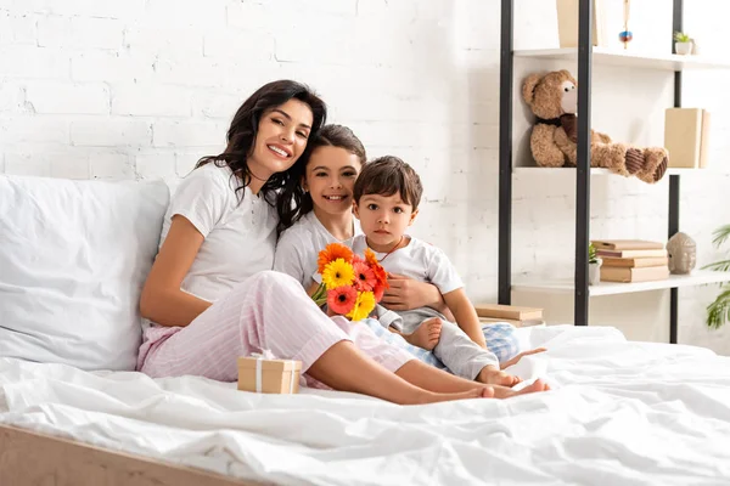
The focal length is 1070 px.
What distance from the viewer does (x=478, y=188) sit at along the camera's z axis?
3.73 metres

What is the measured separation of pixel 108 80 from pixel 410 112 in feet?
3.71

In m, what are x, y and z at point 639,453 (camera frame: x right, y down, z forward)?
(0.38, 0.30, 1.50)

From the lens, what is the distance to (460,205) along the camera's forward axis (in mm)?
3670

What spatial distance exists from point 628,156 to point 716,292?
1287 mm

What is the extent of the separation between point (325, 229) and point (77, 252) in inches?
25.4

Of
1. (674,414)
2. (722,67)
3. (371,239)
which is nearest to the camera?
(674,414)

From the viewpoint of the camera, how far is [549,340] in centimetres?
264

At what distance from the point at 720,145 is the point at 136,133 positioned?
8.99ft

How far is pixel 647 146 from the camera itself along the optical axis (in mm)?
4117

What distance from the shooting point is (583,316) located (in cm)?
346

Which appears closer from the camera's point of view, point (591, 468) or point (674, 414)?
point (591, 468)

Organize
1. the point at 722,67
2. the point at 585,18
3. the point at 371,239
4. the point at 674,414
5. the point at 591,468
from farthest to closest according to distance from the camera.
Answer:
the point at 722,67 → the point at 585,18 → the point at 371,239 → the point at 674,414 → the point at 591,468

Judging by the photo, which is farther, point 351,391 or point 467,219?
point 467,219

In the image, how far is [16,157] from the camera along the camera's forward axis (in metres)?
2.50

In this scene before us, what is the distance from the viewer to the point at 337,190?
2656 millimetres

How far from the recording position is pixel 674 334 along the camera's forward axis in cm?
433

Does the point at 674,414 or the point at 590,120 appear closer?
the point at 674,414

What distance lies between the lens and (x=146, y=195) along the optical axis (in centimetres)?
251

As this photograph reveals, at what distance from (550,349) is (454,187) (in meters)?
1.22

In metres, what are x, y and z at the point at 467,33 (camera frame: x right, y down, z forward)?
(0.35, -0.72, 3.66)

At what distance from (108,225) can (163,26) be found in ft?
2.22

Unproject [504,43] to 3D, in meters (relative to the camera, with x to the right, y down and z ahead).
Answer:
(0.48, -0.68, 3.64)
